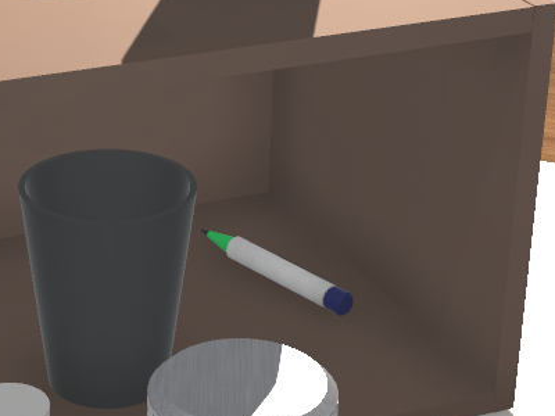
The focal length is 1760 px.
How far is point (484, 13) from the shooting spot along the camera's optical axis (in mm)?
728

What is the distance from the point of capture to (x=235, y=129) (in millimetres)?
979

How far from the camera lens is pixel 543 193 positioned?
1.05 metres

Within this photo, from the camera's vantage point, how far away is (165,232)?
75.3cm

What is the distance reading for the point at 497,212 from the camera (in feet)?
2.60

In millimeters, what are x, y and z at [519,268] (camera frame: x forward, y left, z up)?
(794, -108, -27)

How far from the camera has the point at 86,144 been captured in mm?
940

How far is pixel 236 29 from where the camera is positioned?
699 mm

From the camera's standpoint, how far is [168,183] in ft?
2.62

